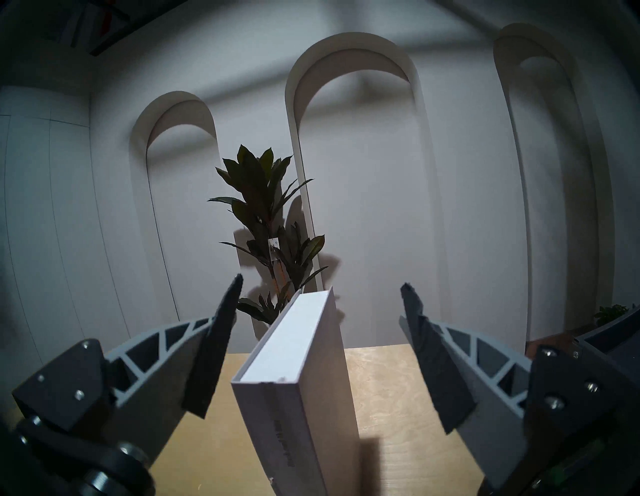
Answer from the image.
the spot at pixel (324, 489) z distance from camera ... 0.13m
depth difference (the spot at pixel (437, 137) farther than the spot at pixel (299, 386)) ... 1.16m
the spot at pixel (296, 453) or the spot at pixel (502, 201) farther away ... The spot at pixel (502, 201)
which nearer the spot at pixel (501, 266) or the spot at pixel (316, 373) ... The spot at pixel (316, 373)
